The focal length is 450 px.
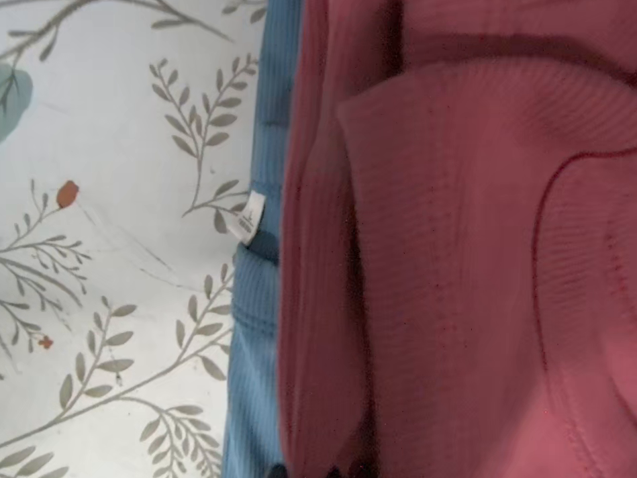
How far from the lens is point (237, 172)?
143 mm

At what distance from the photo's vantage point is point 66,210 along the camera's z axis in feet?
0.456

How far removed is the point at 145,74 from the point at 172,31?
1.5cm

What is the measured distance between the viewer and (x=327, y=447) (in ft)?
0.280

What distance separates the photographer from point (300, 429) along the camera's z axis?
0.080m

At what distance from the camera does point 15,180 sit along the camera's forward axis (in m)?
0.137

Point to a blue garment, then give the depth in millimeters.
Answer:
(255, 327), 138 millimeters

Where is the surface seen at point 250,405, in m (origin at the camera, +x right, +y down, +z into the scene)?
(-0.021, 0.047, 0.137)

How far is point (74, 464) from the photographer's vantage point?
0.472ft

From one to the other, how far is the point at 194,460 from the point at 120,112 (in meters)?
0.106

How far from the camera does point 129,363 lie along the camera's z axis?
0.471ft

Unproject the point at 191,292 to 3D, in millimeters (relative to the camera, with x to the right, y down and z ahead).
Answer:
(-41, 16, 144)

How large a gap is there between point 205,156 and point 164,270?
36 mm

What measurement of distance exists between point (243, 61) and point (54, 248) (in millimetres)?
81

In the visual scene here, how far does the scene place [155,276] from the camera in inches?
5.61
